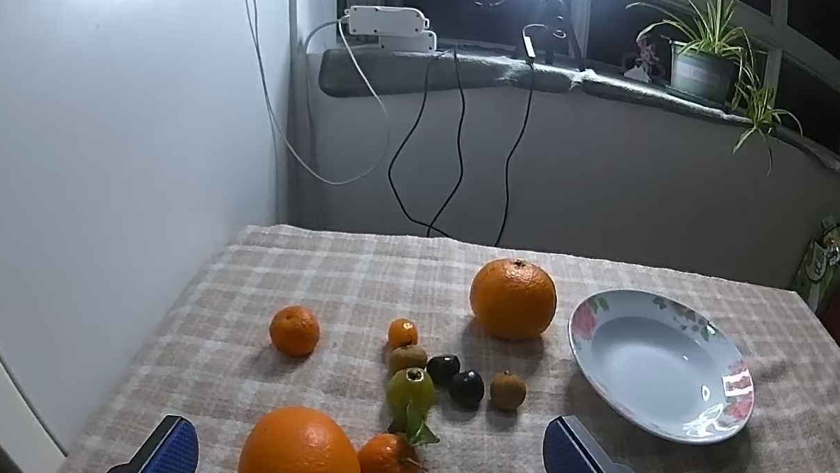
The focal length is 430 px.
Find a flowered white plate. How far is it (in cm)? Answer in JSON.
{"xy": [664, 366], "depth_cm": 30.7}
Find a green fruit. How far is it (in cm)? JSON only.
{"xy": [411, 388], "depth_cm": 27.7}
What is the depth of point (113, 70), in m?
0.263
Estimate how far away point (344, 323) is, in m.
0.367
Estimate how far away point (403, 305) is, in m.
0.390
